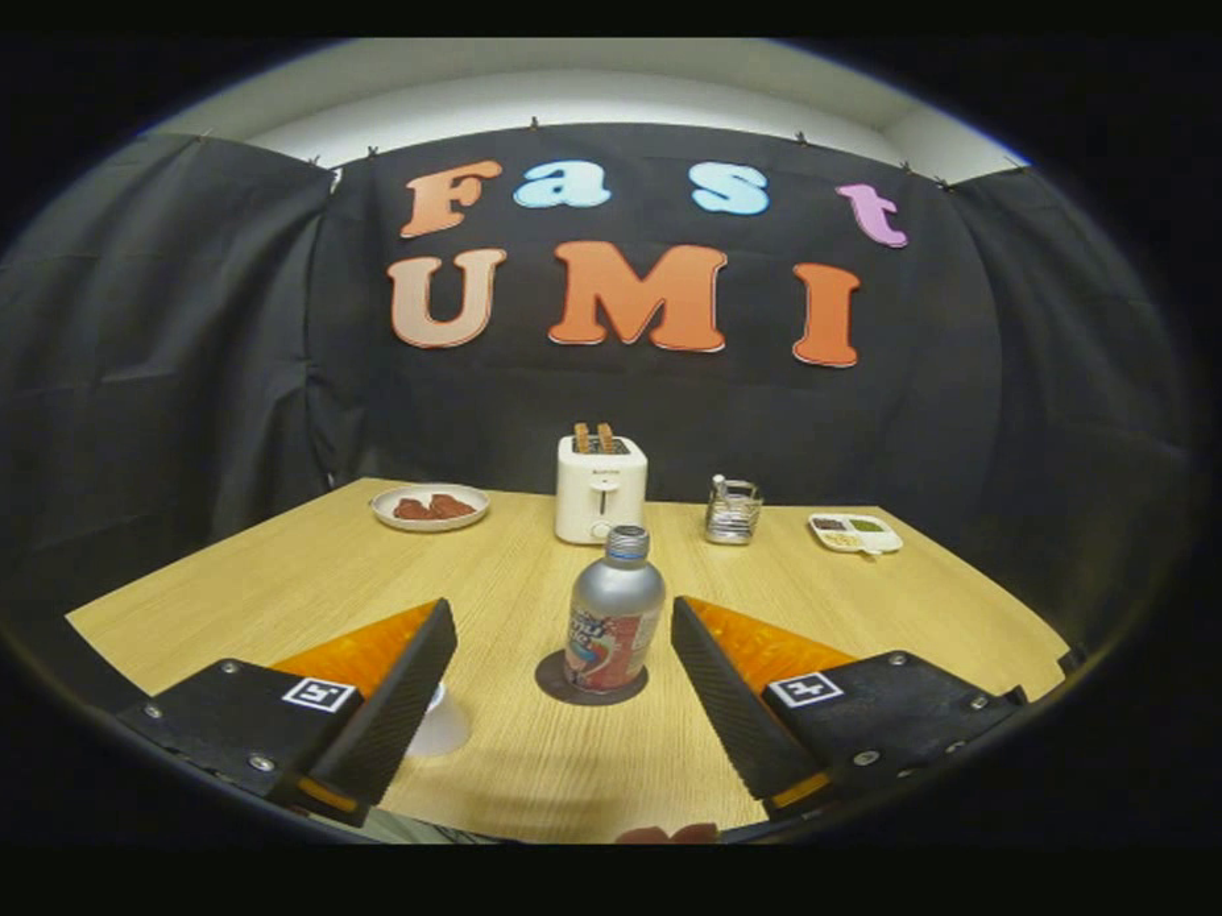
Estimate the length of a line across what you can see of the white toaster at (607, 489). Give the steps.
True size ≈ 13.8 cm
Opposite edges: (556, 489), (645, 489)
Size in the image = 645 - 556 = 89 px
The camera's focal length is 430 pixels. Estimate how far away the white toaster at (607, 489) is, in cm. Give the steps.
Distance = focal length × true size / size in the image = 430 × 13.8 / 89 = 66.7 cm
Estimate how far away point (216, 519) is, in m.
0.810
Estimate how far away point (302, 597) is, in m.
0.442
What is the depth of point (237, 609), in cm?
36.7
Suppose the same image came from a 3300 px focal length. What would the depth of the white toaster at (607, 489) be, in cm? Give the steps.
Distance = focal length × true size / size in the image = 3300 × 13.8 / 89 = 511.7 cm
